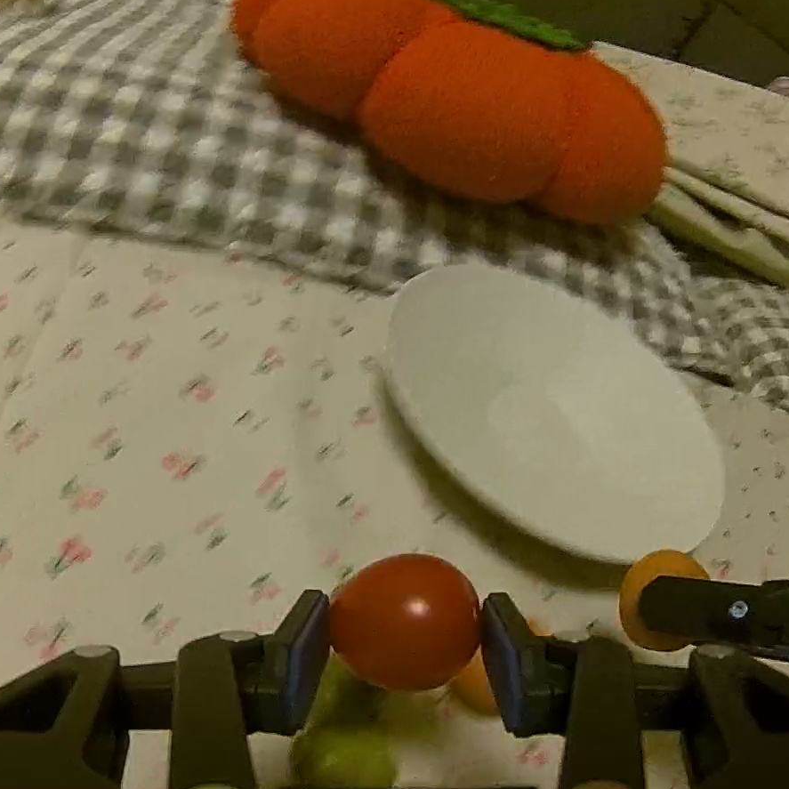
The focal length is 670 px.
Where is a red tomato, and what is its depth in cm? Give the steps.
Location: (407, 614)
Edge pixels: (404, 554), (404, 689)
Span in the image = 689 − 554 = 135 px
Physical span ≈ 3.2 cm
Depth = focal length × physical span ÷ span in the image = 670 × 3.2 ÷ 135 = 15.9 cm
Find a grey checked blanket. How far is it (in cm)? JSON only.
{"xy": [116, 112], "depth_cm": 34.0}
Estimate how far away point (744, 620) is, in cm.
14.6
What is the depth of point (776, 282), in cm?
60.8
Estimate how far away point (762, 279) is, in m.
0.618
